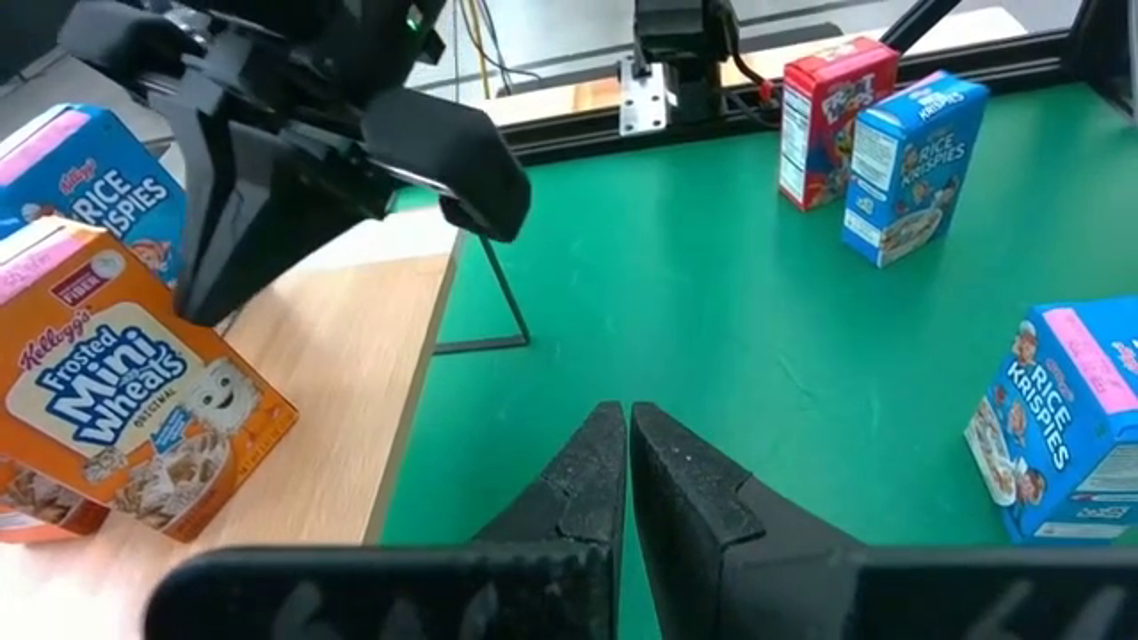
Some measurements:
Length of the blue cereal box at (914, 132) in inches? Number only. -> 5.4
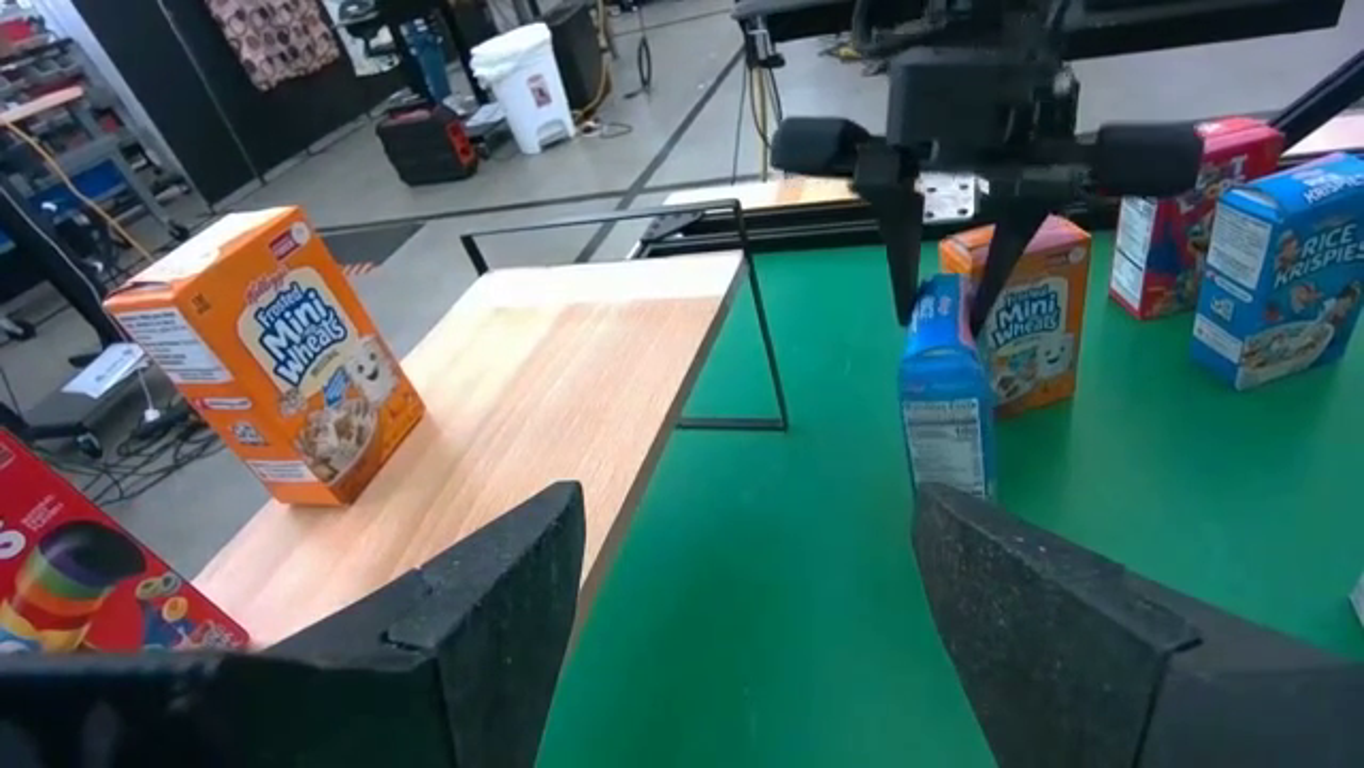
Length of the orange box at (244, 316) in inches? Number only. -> 5.0
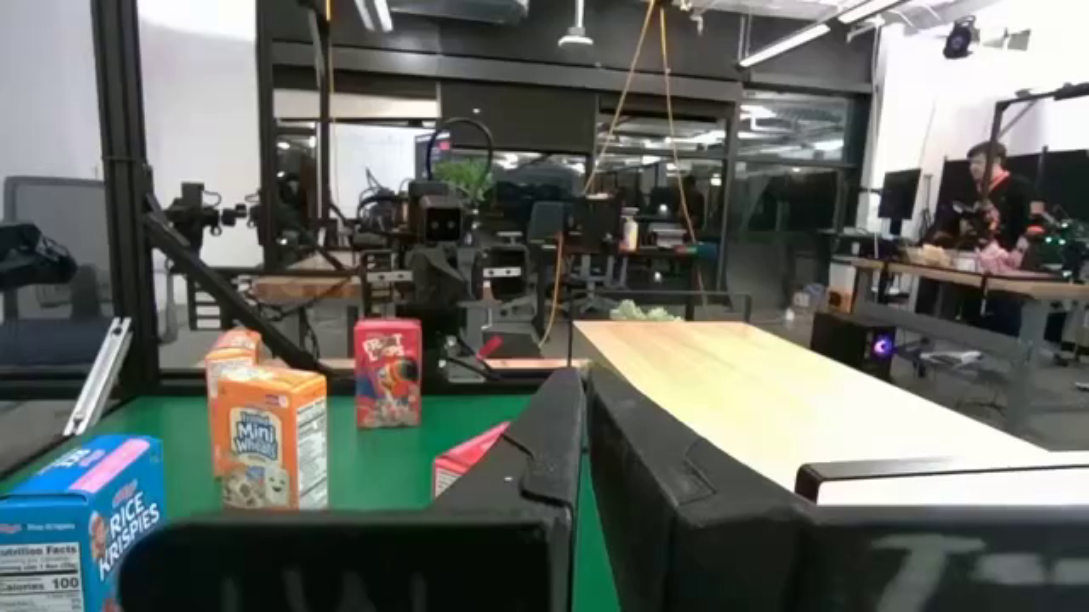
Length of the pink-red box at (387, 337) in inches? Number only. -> 5.0
